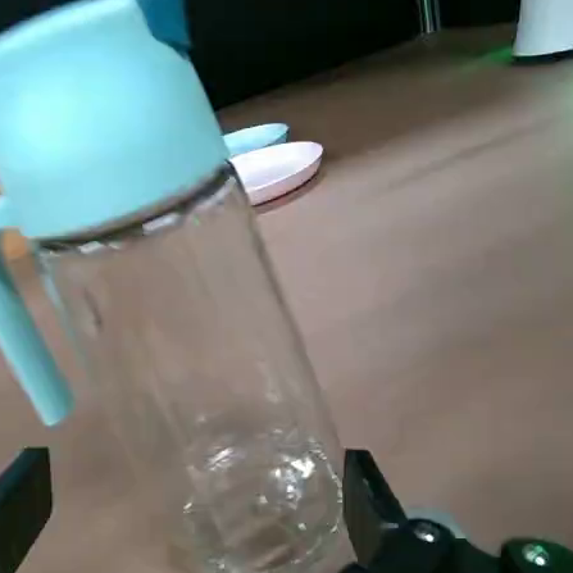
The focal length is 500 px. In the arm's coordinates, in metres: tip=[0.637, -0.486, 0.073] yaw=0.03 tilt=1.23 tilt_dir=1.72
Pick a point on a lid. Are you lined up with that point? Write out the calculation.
Lid: pixel (91, 108)
Going straight down, the gripper lands at: (200, 455)
Gap right in the image ≈ 0.010 m, ignoring height (the point only appears left of the landing spot because of the viewpoint)
Gap up in the image ≈ 0.012 m
Image right, in the arm's axes = (cos(yaw), sin(yaw)) = (cos(0.03), sin(0.03)) = (1.000, 0.030)
Image up, in the arm's axes = (-sin(yaw), cos(yaw)) = (-0.030, 1.000)
Move = gap right × image right + gap up × image up = 0.010 × (1.000, 0.030) + 0.012 × (-0.030, 1.000) = (0.010, 0.012) m
New position = tip + move = (0.637, -0.486) + (0.010, 0.012) = (0.647, -0.474) m
Distance to move = √(0.010² + 0.012²) = 0.016 m
Lined up (within 0.02 m)? 0.016 < 0.02, so yes
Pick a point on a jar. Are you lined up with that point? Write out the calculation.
Jar: pixel (198, 403)
Going straight down, the gripper lands at: (200, 455)
Gap right in the image ≈ 0.005 m
Gap up in the image ≈ 0.004 m
Image right, in the arm's axes = (cos(yaw), sin(yaw)) = (cos(0.03), sin(0.03)) = (1.000, 0.030)
Image up, in the arm's axes = (-sin(yaw), cos(yaw)) = (-0.030, 1.000)
Move = gap right × image right + gap up × image up = 0.005 × (1.000, 0.030) + 0.004 × (-0.030, 1.000) = (0.005, 0.004) m
New position = tip + move = (0.637, -0.486) + (0.005, 0.004) = (0.642, -0.482) m
Distance to move = √(0.005² + 0.004²) = 0.006 m
Lined up (within 0.02 m)? 0.006 < 0.02, so yes
